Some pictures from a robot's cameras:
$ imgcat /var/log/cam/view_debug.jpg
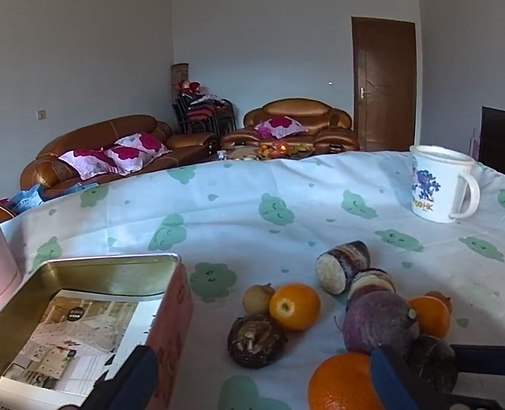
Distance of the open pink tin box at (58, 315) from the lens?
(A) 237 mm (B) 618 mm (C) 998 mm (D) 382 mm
(A) 237 mm
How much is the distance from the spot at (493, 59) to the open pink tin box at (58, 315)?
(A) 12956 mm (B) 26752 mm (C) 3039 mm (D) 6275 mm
(C) 3039 mm
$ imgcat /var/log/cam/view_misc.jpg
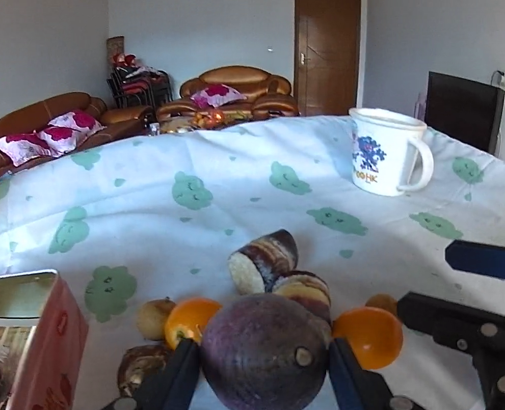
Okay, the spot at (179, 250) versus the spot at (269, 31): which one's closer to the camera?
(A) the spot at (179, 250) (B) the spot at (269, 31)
(A) the spot at (179, 250)
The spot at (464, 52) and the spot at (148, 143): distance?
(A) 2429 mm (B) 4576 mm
(A) 2429 mm
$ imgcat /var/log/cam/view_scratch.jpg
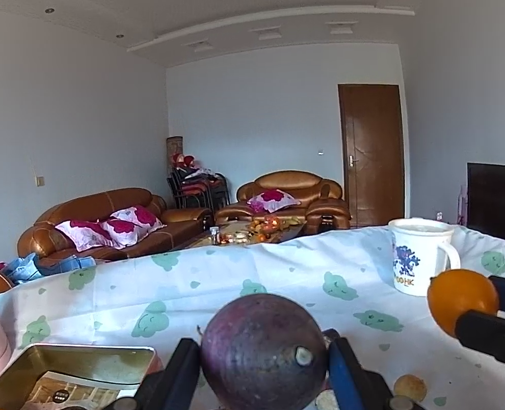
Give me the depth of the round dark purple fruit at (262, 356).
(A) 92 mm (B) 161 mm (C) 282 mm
(A) 92 mm
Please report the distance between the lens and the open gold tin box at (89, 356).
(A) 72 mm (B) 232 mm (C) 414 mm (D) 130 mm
(B) 232 mm
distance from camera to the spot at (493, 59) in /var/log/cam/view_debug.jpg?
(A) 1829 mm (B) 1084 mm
(A) 1829 mm
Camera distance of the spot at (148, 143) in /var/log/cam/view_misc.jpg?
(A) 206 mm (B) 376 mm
(B) 376 mm
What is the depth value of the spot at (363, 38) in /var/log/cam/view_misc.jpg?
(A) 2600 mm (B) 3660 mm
(B) 3660 mm
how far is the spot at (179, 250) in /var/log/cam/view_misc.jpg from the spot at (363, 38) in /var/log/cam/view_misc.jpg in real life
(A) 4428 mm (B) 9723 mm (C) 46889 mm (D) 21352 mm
(A) 4428 mm
